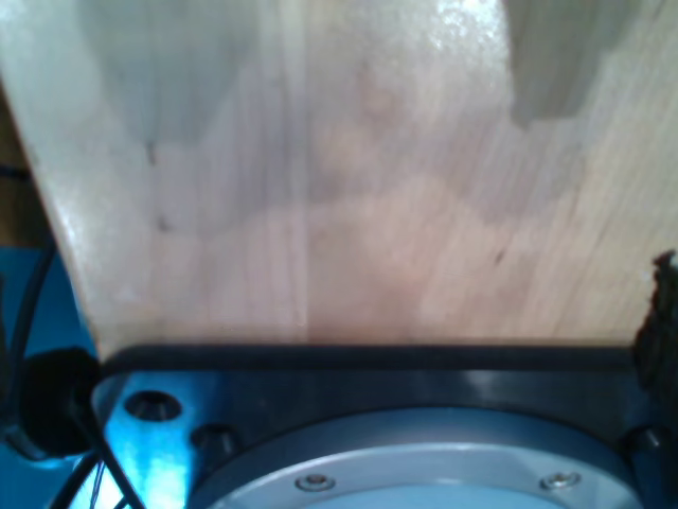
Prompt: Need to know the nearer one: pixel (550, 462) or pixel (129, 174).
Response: Pixel (129, 174).

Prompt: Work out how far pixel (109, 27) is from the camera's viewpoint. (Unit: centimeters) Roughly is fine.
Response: 9cm.

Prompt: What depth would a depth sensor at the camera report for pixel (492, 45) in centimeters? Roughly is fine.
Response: 9cm.

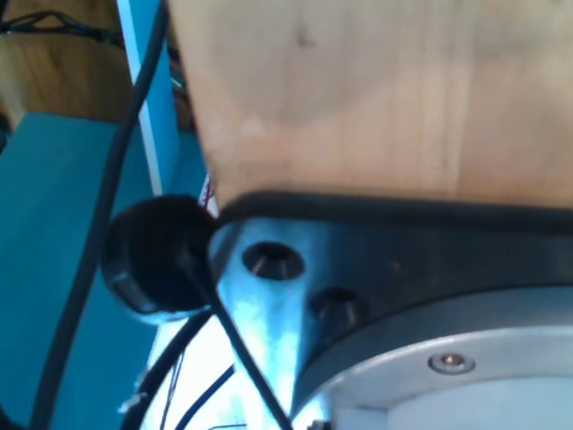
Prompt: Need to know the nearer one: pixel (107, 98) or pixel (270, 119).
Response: Pixel (270, 119).

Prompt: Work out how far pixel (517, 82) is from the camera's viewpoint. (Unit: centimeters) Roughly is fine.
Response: 11cm.

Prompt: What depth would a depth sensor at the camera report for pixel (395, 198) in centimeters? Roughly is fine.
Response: 13cm.

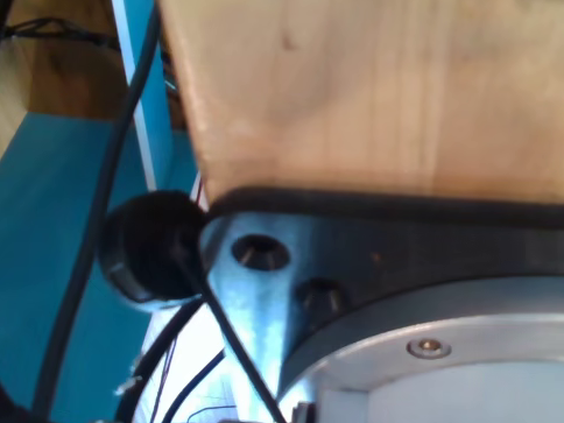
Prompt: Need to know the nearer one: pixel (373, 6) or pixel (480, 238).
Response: Pixel (373, 6).

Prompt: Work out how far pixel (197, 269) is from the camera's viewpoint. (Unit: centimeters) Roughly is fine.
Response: 15cm.

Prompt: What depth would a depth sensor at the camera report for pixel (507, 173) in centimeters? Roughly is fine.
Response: 12cm.

